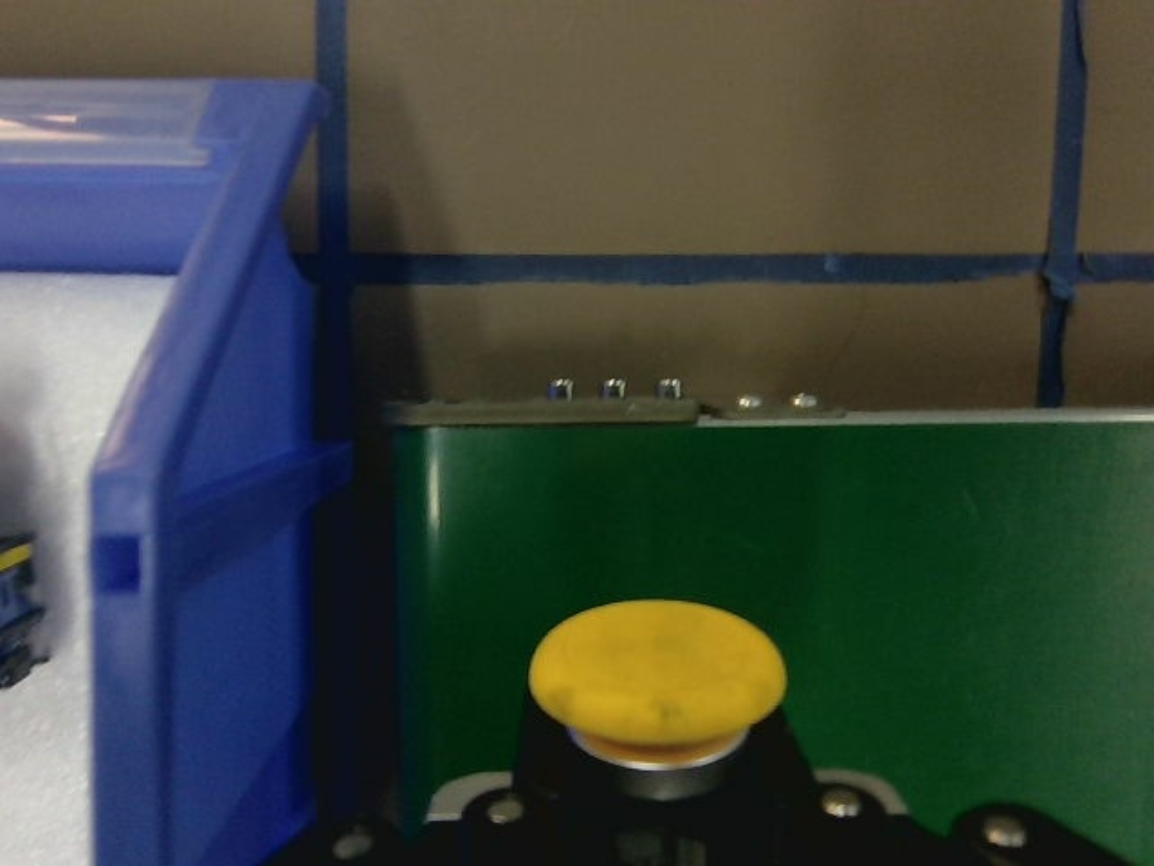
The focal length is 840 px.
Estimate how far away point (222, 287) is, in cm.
17.1
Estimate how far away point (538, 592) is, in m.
0.21
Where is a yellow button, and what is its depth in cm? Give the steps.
Position in the image: (631, 672)
Endpoints: (529, 673), (785, 673)
Span in pixels = 785 - 529 = 256 px
Actual span ≈ 4.2 cm
Depth = focal length · actual span / span in pixels = 840 · 4.2 / 256 = 13.8 cm
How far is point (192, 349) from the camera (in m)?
0.16
